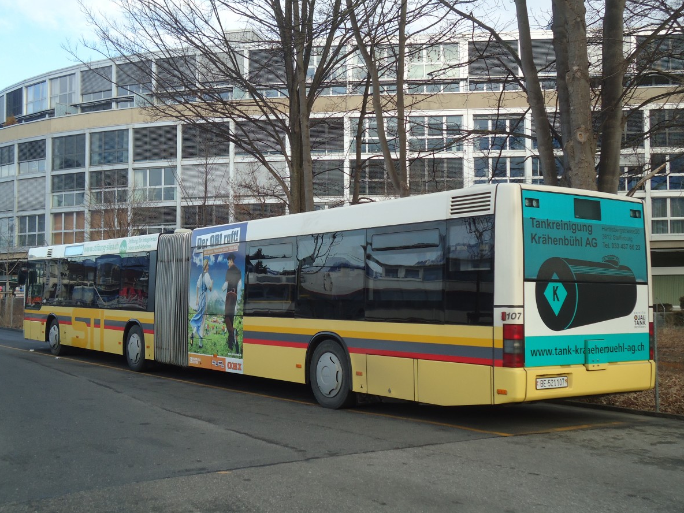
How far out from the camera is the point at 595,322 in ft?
27.6

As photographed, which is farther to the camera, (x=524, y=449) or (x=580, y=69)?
(x=580, y=69)

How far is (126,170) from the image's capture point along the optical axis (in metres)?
45.9

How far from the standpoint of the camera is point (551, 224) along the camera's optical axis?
816 centimetres

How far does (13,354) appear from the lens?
770 inches

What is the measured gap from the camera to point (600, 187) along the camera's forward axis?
11.7 metres

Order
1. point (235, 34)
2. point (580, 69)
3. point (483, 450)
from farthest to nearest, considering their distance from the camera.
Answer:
point (235, 34) > point (580, 69) > point (483, 450)

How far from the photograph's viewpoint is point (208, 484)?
5.80 metres

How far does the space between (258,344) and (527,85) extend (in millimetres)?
6511

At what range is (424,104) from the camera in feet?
109

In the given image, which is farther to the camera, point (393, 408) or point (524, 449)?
point (393, 408)

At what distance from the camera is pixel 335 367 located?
403 inches

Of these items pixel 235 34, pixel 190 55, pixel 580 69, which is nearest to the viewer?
pixel 580 69

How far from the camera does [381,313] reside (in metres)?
9.45

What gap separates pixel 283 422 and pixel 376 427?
1.23 metres

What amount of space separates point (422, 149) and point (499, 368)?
8.90m

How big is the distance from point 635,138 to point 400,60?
500 centimetres

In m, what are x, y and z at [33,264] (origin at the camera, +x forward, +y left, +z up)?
(20.38, 8.91, -0.24)

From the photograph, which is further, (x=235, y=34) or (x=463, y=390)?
(x=235, y=34)

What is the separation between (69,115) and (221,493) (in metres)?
48.2

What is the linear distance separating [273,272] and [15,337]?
20.8 metres

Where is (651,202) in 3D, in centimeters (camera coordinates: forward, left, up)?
(3974, -1744, 305)

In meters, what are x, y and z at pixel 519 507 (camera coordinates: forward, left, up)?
(5.11, -1.29, -1.82)
